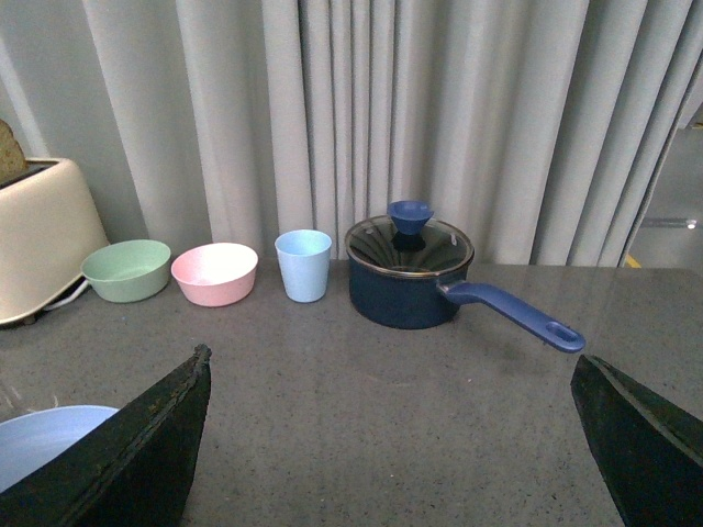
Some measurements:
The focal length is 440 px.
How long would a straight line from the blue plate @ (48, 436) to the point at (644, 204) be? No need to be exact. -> around 79 cm
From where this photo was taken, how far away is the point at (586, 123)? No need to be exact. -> around 58 cm
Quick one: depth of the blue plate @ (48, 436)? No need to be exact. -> around 38 cm
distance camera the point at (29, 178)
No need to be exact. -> around 56 cm
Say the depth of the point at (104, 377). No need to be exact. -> around 48 cm
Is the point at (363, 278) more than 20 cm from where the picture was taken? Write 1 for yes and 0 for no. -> 1
